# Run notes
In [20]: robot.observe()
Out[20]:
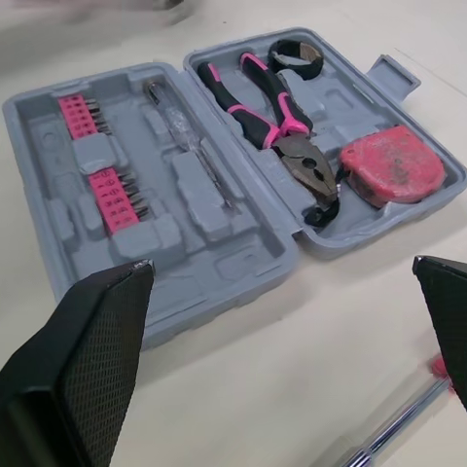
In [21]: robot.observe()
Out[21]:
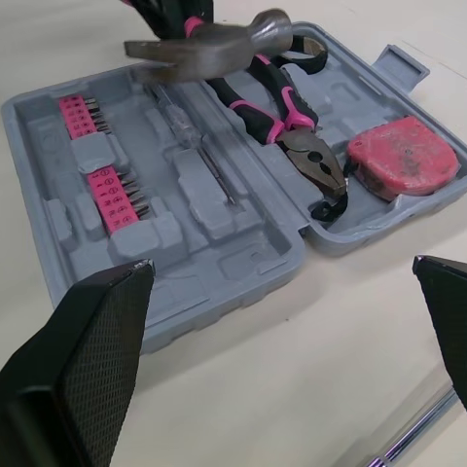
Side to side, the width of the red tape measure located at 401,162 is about 6.0 cm.
